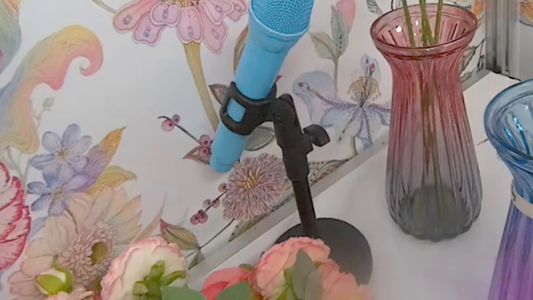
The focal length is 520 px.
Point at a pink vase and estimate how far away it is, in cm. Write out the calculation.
Location: (427, 118)
Edges: (424, 5), (429, 240)
Size in pixels = √((429 − 424)² + (240 − 5)²) = 235 px
Physical size ≈ 22.4 cm
Distance from the camera = focal length × physical size / size in pixels = 520 × 22.4 / 235 = 49.6 cm
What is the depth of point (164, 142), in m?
0.527
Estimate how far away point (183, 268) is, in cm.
46.6
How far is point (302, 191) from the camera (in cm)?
48.5
